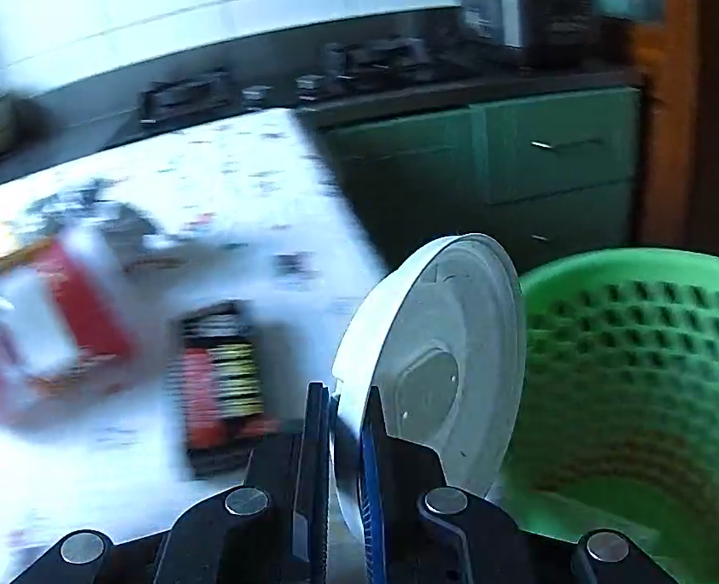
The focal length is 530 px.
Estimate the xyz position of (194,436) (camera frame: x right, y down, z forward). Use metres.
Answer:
(-0.069, 0.062, 0.210)

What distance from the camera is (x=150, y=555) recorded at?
0.07 m

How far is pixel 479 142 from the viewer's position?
3.083ft

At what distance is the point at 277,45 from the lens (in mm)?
1248

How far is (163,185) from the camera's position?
1.867ft

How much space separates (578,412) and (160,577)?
1.280 ft

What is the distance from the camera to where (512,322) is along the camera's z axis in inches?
6.68

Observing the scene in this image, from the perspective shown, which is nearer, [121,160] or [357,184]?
[121,160]

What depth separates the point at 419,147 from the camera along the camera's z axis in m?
0.93

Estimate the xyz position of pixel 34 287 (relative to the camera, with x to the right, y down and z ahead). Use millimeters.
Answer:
(-166, -1, 232)

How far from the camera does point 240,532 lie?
2.82 inches

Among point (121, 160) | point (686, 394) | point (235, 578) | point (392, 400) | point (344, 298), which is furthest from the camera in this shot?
point (121, 160)

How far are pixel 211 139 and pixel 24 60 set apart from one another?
0.89 m

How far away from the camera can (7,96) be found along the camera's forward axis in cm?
106.0

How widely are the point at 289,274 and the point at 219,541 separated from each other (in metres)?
0.29

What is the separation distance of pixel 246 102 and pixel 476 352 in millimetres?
948

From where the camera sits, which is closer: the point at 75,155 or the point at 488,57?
the point at 75,155

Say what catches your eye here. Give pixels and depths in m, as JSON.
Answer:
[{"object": "white cup lid", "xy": [436, 346], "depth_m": 0.156}, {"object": "green basket", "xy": [697, 414], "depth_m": 0.359}]
